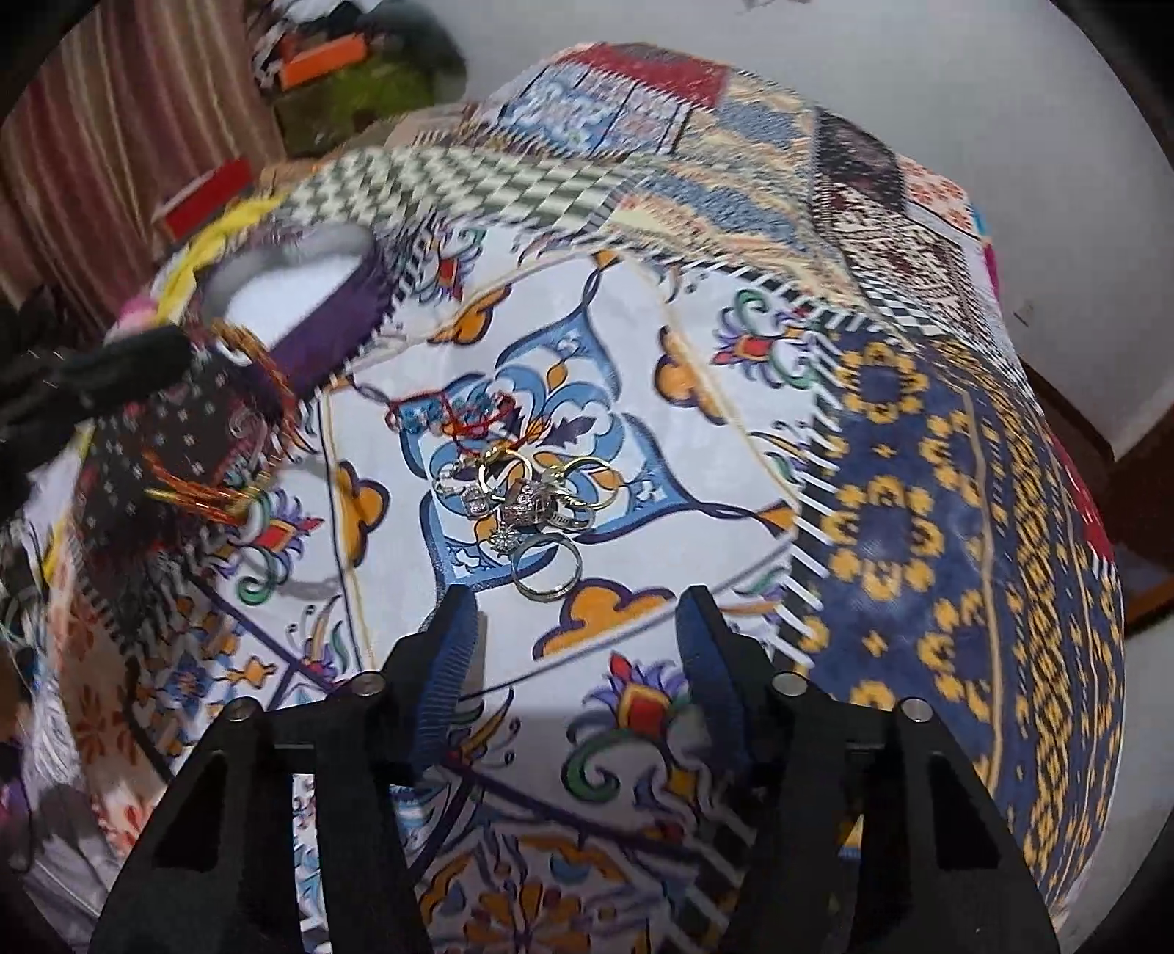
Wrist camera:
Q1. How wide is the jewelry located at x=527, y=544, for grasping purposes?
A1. I'd say 2.3 cm.

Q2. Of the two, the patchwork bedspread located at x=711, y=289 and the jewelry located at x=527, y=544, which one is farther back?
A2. I'd go with the patchwork bedspread.

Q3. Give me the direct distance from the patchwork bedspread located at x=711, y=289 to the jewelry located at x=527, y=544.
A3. ~12.4 cm

